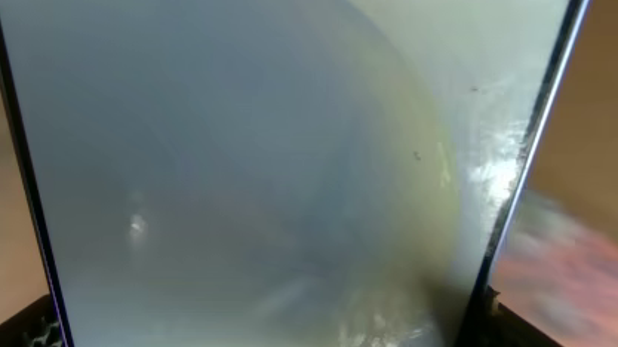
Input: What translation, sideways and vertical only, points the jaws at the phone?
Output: Move 0.6 centimetres right and 5.6 centimetres up to align with the phone.
